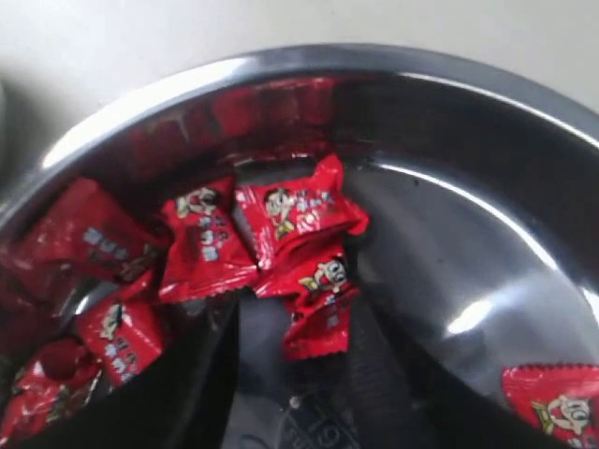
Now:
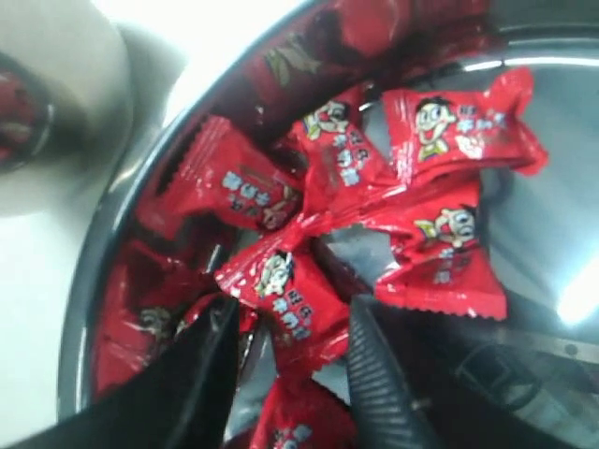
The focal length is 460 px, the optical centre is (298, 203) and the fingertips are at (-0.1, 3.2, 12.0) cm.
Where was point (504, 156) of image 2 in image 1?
[335, 224]
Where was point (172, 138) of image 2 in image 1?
[37, 194]
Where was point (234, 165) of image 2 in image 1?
[97, 222]
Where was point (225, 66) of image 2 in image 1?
[99, 137]
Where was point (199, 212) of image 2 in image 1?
[55, 261]
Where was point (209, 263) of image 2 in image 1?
[61, 308]
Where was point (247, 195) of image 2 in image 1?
[106, 250]
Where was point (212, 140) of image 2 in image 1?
[77, 199]
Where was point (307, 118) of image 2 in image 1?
[179, 199]
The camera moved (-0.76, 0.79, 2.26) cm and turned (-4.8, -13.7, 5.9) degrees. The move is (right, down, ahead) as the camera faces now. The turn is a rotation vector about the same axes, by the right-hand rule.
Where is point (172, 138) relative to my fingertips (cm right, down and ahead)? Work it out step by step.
Same point in image 1: (37, 194)
Lens distortion: small
With the camera's turn undone = (37, 194) rotated by (4.8, 13.7, -5.9) degrees = (165, 177)
Parallax in y = 177 − 138 = 39 px
Pixels from centre = 177 − 203 = -26 px
Depth = (focal length × move down − pixels from centre × move ahead) / parallax = (460 × 0.79 − (-26) × 2.26) / 39 = (363.4 − (-58.76)) / 39 = 422.16 / 39 = 10.8 cm
Right of the camera = (x − centre x) × depth / focal length = (172 − 298) × 10.8 / 460 = -3.0 cm
Down from the camera = (y − centre y) × depth / focal length = (138 − 203) × 10.8 / 460 = -1.5 cm
From the fingertips = (right, down, depth) − fingertips = (-3.0, -1.5, 10.8) − (-0.1, 3.2, 12.0) = (-2.9, -4.7, -1.2) cm
Would closing now pinch that exact spot? no
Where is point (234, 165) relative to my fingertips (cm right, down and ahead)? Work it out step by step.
Same point in image 1: (97, 222)
Lens distortion: small
With the camera's turn undone = (97, 222) rotated by (4.8, 13.7, -5.9) degrees = (219, 197)
Parallax in y = 197 − 165 = 32 px
Pixels from centre = 197 − 203 = -6 px
Depth = (focal length × move down − pixels from centre × move ahead) / parallax = (460 × 0.79 − (-6) × 2.26) / 32 = (363.4 − (-13.56)) / 32 = 376.96 / 32 = 11.8 cm
Right of the camera = (x − centre x) × depth / focal length = (234 − 298) × 11.8 / 460 = -1.6 cm
Down from the camera = (y − centre y) × depth / focal length = (165 − 203) × 11.8 / 460 = -1.0 cm
From the fingertips = (right, down, depth) − fingertips = (-1.6, -1.0, 11.8) − (-0.1, 3.2, 12.0) = (-1.5, -4.2, -0.2) cm
Would closing now pinch that exact spot? no
